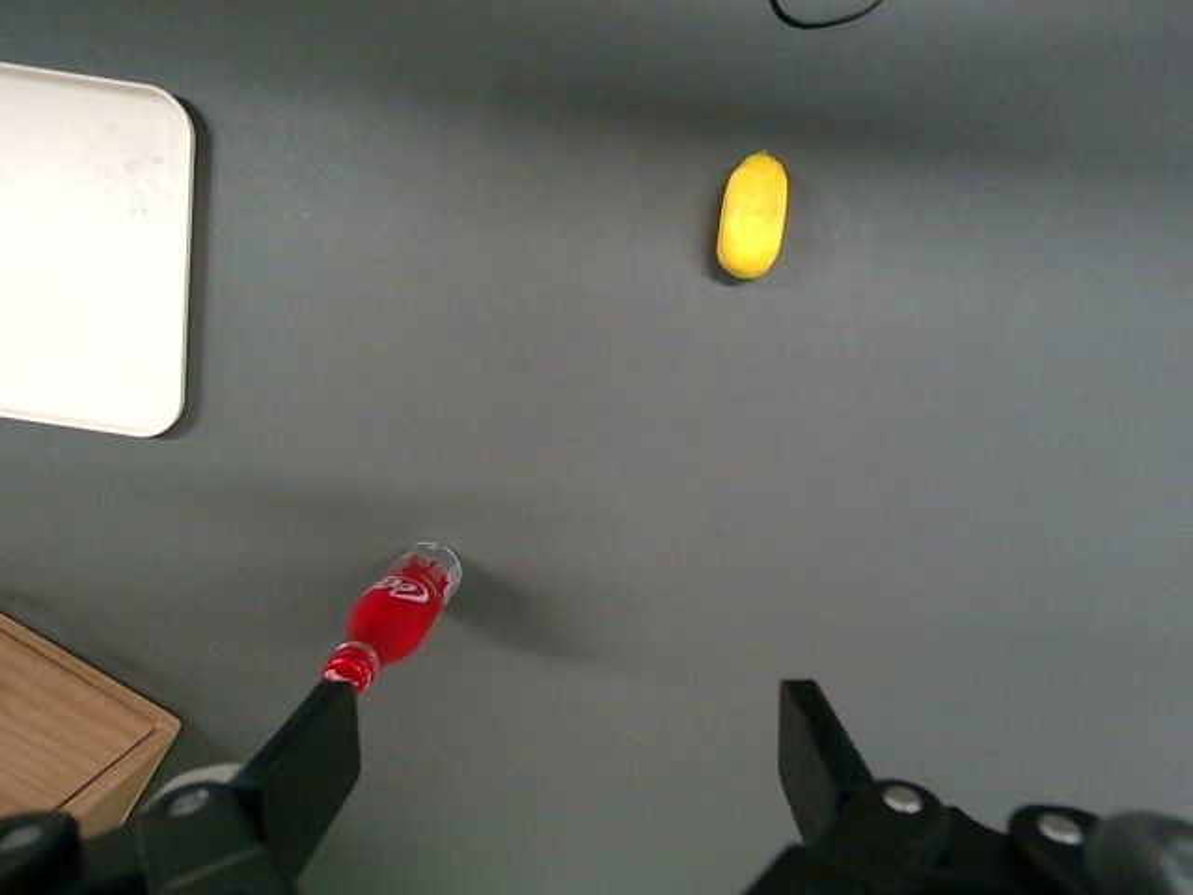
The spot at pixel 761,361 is 0.00 metres above the work surface.
